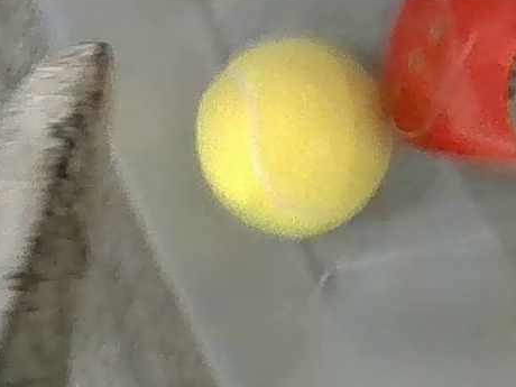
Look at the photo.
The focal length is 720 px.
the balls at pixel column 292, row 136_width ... 6.5cm
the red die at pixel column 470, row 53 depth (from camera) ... 20.9cm
